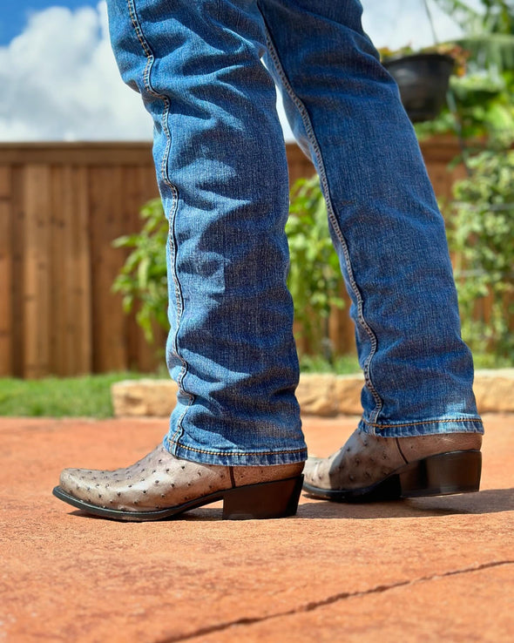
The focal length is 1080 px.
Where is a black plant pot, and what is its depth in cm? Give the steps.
Position in the image: (422, 83)
Edges: (418, 54), (426, 119)
Size in the image = sqrt((426 - 418)**2 + (119 - 54)**2) = 65 px
Physical size ~ 18.2 cm
Depth = focal length * physical size / size in the image = 1080 * 18.2 / 65 = 302.4 cm
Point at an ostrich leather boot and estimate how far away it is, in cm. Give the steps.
Position in the image: (182, 489)
Edges: (53, 490), (300, 489)
Size in the image = sqrt((300 - 53)**2 + (490 - 489)**2) = 247 px
Physical size ~ 31.4 cm
Depth = focal length * physical size / size in the image = 1080 * 31.4 / 247 = 137.3 cm
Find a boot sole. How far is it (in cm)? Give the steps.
Position in the image: (232, 502)
Edges: (56, 497), (298, 498)
Size in the image = sqrt((298 - 56)**2 + (498 - 497)**2) = 242 px
Physical size ~ 30.6 cm
Depth = focal length * physical size / size in the image = 1080 * 30.6 / 242 = 136.6 cm
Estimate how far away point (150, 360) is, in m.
3.859
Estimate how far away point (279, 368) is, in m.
1.352
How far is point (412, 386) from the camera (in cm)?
139.5
